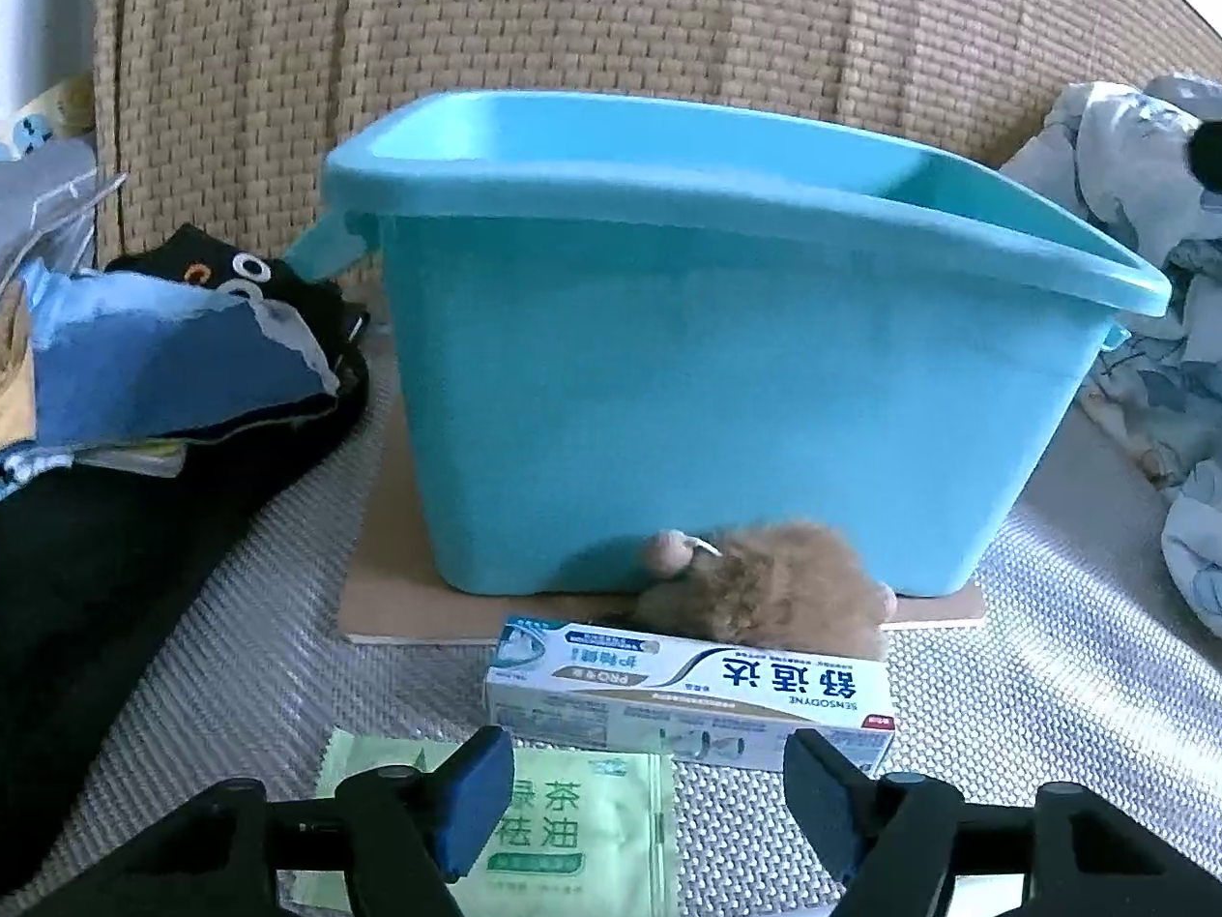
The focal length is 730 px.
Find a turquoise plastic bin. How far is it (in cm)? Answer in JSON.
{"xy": [706, 355], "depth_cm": 18.5}
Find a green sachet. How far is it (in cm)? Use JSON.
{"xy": [575, 843], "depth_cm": 18.2}
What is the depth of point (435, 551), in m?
0.245
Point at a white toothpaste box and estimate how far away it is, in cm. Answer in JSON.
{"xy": [691, 694], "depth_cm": 20.0}
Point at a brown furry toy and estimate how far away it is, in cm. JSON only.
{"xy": [773, 592], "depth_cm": 20.9}
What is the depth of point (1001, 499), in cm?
23.8
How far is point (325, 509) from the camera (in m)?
0.282
